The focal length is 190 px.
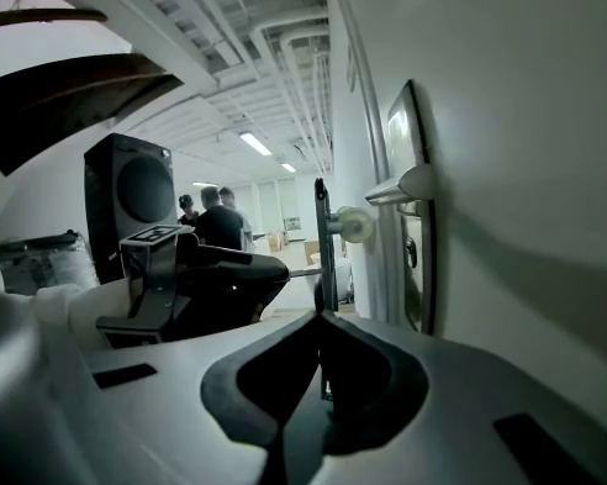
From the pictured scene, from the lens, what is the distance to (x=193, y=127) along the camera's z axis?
2392 millimetres

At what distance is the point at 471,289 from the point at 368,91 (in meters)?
0.399

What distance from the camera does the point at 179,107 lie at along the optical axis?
1.557m

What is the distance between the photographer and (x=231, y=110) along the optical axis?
2217mm

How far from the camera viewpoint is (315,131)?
2.566m

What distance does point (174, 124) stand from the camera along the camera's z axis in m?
2.162

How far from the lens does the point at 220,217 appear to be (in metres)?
1.807

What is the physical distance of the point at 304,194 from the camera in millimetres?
5362

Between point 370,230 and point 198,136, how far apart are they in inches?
135.18

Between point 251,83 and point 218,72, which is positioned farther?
point 251,83

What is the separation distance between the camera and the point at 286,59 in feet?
3.472

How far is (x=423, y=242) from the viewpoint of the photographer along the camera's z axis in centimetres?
18.1

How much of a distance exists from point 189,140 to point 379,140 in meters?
3.618

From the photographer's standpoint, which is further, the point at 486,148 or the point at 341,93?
the point at 341,93

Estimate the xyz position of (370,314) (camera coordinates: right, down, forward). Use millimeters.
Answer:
(340, 377, 910)

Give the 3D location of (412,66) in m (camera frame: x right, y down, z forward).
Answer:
(0.112, -0.183, 0.124)

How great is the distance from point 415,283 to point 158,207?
161.5 centimetres

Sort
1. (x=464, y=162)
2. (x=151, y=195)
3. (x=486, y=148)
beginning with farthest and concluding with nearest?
(x=151, y=195), (x=464, y=162), (x=486, y=148)

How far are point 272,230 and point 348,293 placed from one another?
11.968ft

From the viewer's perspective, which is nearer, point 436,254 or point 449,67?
point 449,67

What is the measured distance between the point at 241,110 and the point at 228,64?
1092 mm

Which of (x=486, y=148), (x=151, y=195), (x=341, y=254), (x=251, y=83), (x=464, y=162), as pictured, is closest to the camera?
(x=486, y=148)

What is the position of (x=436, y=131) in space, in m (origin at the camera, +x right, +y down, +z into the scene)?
(0.124, -0.102, 0.130)
